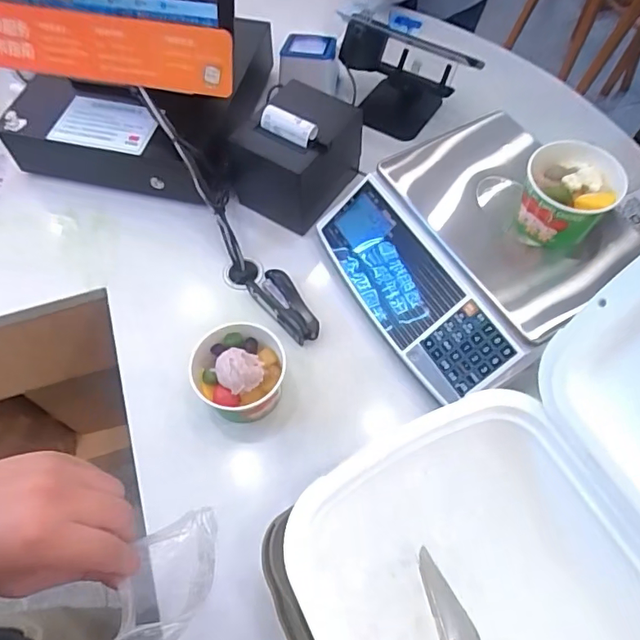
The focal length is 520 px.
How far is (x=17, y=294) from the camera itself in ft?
2.348

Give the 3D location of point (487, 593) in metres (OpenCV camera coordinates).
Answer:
(0.156, 0.255, 0.479)

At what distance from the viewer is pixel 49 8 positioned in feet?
1.965

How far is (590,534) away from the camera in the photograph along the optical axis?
1.495 ft

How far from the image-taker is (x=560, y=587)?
46.0 cm

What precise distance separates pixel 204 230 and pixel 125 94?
217mm

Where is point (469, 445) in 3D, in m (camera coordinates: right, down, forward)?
(0.136, 0.114, 0.467)

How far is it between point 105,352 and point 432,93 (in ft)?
2.138

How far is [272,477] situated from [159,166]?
447mm

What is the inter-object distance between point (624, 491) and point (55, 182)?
0.815 metres

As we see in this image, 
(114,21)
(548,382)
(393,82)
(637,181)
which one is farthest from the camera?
(393,82)

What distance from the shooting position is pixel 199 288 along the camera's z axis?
2.374 feet

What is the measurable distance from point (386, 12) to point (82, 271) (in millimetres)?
640

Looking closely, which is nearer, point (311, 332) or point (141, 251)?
point (311, 332)

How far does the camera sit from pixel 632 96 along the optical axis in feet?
4.732

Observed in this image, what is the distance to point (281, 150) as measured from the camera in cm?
66.6

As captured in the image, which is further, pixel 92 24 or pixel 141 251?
pixel 141 251

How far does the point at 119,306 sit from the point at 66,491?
0.433m

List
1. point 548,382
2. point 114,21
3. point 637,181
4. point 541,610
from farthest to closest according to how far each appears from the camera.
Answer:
1. point 637,181
2. point 114,21
3. point 541,610
4. point 548,382

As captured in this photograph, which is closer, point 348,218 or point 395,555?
point 395,555

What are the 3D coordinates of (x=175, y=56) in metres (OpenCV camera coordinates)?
(-0.174, -0.316, 0.622)

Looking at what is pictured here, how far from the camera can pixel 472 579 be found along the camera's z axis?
0.483 meters

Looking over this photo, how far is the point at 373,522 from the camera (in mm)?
472
